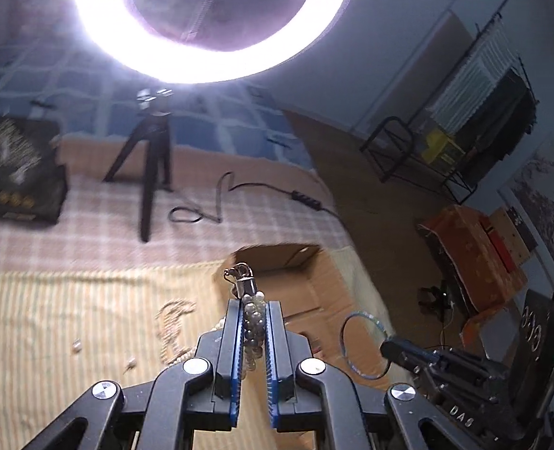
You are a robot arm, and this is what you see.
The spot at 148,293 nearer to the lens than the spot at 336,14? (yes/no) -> No.
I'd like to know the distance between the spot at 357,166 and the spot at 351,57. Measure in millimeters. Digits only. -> 733
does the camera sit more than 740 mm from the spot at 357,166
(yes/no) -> Yes.
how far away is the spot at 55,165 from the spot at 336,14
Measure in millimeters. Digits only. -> 357
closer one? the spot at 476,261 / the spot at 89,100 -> spot at 89,100
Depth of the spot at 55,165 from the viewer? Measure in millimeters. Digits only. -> 262
